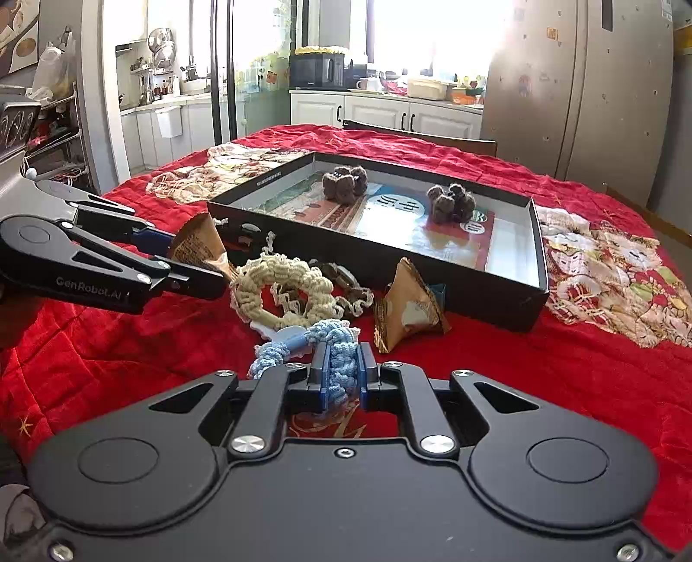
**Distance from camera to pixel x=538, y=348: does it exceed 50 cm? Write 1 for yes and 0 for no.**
0

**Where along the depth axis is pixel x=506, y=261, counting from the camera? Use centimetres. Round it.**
About 29 cm from the camera.

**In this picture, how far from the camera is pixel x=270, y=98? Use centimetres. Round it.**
Maybe 212 cm.

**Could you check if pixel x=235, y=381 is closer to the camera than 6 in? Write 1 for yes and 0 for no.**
1

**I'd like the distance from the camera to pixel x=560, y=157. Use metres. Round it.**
Looks like 1.14 m.

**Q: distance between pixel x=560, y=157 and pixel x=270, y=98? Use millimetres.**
Straight line: 1973 mm.

